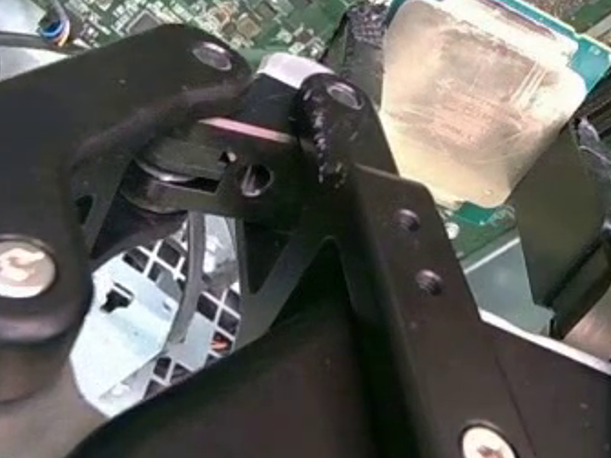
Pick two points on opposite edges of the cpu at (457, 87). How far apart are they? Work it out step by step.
Physical size ≈ 4.1 cm
Edges: (382, 46), (551, 139)
Size in pixels = √((551 - 382)² + (139 - 46)²) = 193 px
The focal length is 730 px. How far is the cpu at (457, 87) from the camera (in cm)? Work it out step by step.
Depth = focal length · physical size / size in pixels = 730 · 4.1 / 193 = 15.5 cm
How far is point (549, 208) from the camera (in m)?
0.143
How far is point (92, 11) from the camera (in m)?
0.262
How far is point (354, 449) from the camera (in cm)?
6.5
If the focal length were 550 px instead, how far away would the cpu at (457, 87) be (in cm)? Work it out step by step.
Depth = focal length · physical size / size in pixels = 550 · 4.1 / 193 = 11.7 cm
